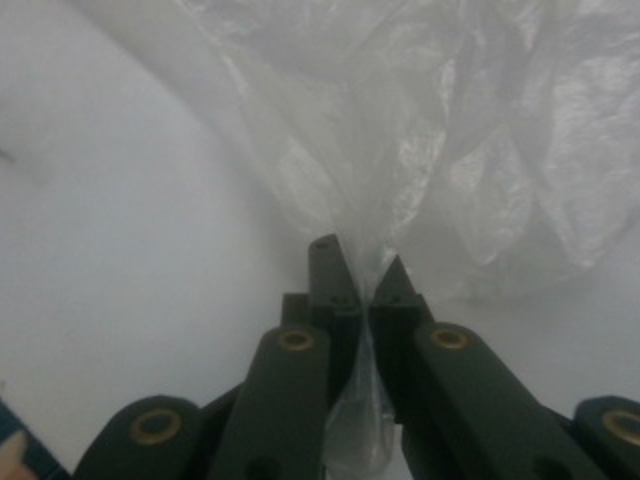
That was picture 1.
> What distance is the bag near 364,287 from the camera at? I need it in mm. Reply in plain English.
The depth is 90 mm.
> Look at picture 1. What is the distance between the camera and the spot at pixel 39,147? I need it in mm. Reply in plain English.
I'd say 143 mm.
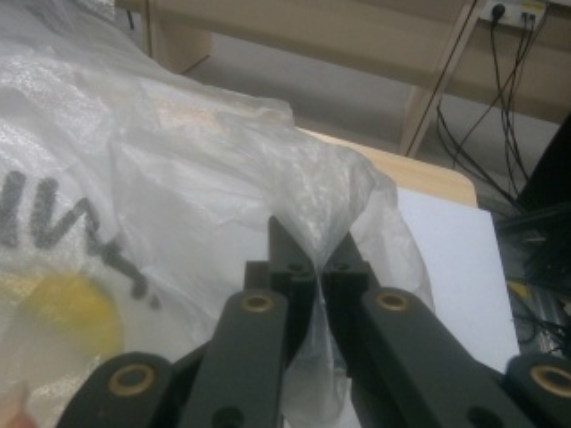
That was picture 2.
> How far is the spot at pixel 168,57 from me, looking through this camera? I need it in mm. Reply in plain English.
1827 mm or so.
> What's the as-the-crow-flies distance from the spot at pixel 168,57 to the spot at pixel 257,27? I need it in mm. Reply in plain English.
Around 530 mm, point to point.
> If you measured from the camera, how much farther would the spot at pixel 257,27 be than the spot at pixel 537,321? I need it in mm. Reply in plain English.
Depth difference is 390 mm.
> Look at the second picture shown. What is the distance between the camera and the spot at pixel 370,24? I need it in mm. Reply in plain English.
Estimated at 1430 mm.
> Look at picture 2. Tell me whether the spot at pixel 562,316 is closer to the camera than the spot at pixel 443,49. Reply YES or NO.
YES
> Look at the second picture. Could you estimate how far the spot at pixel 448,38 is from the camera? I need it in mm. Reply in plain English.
I'd estimate 1389 mm.
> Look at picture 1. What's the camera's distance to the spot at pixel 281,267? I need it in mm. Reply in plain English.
It's roughly 136 mm from the lens.
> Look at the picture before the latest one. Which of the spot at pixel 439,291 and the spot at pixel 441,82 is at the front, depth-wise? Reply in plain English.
The spot at pixel 439,291 is nearer the lens.
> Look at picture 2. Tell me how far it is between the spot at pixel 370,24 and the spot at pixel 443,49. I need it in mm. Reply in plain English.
The distance is about 278 mm.
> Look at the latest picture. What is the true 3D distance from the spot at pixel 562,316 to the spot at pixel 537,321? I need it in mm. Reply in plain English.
About 111 mm apart.
